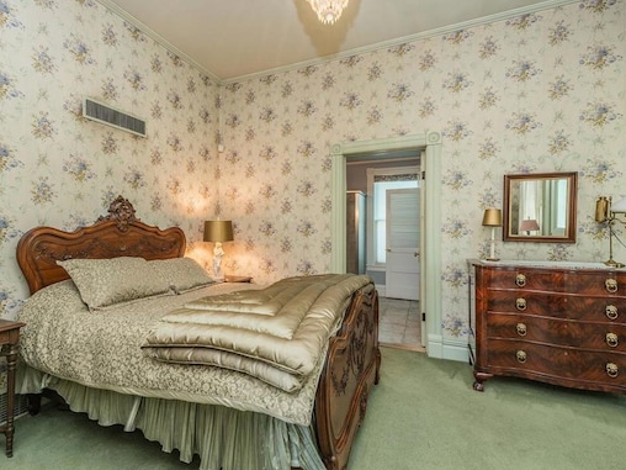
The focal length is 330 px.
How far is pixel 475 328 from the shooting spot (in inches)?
105

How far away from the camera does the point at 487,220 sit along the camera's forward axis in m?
2.85

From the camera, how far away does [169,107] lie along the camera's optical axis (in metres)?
3.21

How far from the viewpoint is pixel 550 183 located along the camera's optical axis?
9.42 feet

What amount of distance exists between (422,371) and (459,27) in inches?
122

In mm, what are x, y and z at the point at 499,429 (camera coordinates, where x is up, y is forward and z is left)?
(-1157, 2092, -1100)

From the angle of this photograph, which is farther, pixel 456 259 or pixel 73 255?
pixel 456 259

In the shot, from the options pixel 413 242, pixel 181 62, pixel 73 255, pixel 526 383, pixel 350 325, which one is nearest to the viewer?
pixel 350 325

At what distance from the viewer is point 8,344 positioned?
1640 millimetres

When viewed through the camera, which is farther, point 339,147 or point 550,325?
point 339,147

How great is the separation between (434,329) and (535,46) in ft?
8.60

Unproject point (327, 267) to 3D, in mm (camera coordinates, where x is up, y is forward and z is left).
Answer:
(-342, 3591, -137)

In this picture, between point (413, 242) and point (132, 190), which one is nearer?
point (132, 190)

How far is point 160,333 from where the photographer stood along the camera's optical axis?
145cm

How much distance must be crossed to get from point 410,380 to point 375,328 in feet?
1.78

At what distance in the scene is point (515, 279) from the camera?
2.54m

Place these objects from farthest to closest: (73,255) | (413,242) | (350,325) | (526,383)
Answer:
(413,242)
(526,383)
(73,255)
(350,325)

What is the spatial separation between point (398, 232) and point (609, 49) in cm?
352

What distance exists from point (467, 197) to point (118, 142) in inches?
123

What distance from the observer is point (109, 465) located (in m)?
1.63

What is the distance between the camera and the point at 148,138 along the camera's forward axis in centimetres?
298

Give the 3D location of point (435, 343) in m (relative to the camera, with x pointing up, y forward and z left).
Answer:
(-1.02, 3.24, -1.14)

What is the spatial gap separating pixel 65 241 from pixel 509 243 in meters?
3.54
